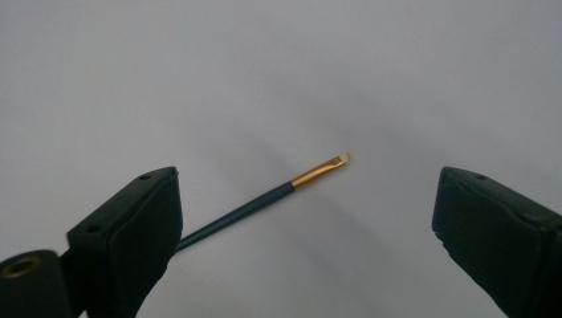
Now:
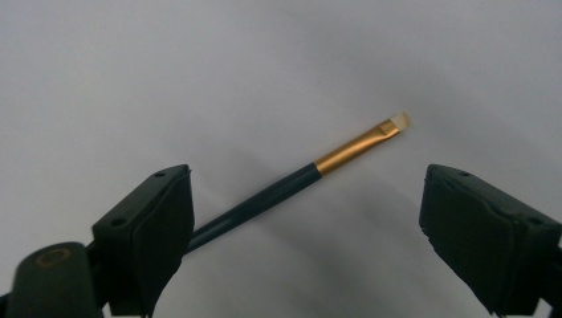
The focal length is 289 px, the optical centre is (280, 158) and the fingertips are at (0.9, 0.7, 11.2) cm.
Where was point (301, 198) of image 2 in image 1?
[281, 205]
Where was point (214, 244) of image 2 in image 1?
[205, 243]
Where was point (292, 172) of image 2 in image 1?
[274, 187]
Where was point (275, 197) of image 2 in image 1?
[263, 203]
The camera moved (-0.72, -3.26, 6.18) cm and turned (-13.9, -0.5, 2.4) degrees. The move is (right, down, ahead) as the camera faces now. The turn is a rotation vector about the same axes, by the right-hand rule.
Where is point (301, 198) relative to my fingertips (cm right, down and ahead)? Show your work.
Same point in image 1: (281, 205)
Lens distortion: small
Without the rotation = (281, 205) rotated by (13.9, 0.5, -2.4) degrees = (284, 134)
Shift in y = 134 - 198 = -64 px
Pixels from centre = 134 - 158 = -24 px
Depth = (focal length * move down - pixels from centre * move ahead) / shift = (289 * (-3.26) - (-24) * 6.18) / (-64) = (-942.14 - (-148.32)) / (-64) = -793.82 / (-64) = 12.4 cm
Right of the camera = (x - centre x) * depth / focal length = (301 - 280) * 12.4 / 289 = 0.9 cm
Down from the camera = (y - centre y) * depth / focal length = (198 - 158) * 12.4 / 289 = 1.7 cm
From the fingertips = (right, down, depth) - fingertips = (0.9, 1.7, 12.4) - (0.9, 0.7, 11.2) = (0.0, 1.0, 1.2) cm
Would the fingertips close on that exact spot? maybe
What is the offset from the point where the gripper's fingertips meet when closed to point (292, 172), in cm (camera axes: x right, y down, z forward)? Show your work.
Same point in image 1: (274, 187)
Lens distortion: small
Without the rotation = (274, 187) rotated by (13.9, 0.5, -2.4) degrees = (276, 117)
Shift in y = 117 - 172 = -55 px
Pixels from centre = 117 - 158 = -41 px
Depth = (focal length * move down - pixels from centre * move ahead) / shift = (289 * (-3.26) - (-41) * 6.18) / (-55) = (-942.14 - (-253.38)) / (-55) = -688.76 / (-55) = 12.5 cm
Right of the camera = (x - centre x) * depth / focal length = (292 - 280) * 12.5 / 289 = 0.5 cm
Down from the camera = (y - centre y) * depth / focal length = (172 - 158) * 12.5 / 289 = 0.6 cm
From the fingertips = (right, down, depth) - fingertips = (0.5, 0.6, 12.5) - (0.9, 0.7, 11.2) = (-0.4, -0.1, 1.3) cm
Would the fingertips close on that exact spot? maybe
